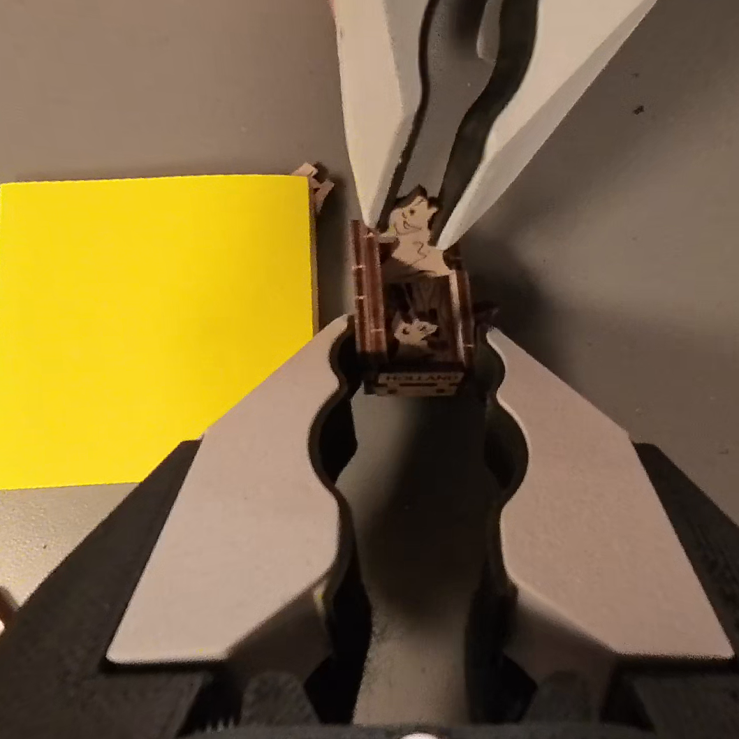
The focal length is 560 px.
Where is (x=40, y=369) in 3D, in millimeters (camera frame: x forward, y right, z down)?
(146, -78, 1)

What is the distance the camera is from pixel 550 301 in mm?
157

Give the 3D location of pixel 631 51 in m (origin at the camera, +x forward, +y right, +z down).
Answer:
(0.170, 0.082, -0.098)

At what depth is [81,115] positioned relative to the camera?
0.543ft

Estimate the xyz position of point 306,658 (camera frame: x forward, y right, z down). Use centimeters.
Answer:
(7.0, -0.7, 3.6)

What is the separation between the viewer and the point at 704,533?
7.3 cm

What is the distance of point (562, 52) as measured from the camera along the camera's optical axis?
10.4 centimetres

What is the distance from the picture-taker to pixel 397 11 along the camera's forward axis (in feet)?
0.33

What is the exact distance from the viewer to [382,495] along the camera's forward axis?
5.81 inches

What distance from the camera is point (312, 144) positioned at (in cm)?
16.5

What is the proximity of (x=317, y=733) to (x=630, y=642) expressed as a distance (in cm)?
3.6

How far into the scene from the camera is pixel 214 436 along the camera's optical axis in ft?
0.32

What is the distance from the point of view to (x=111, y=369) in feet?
0.48
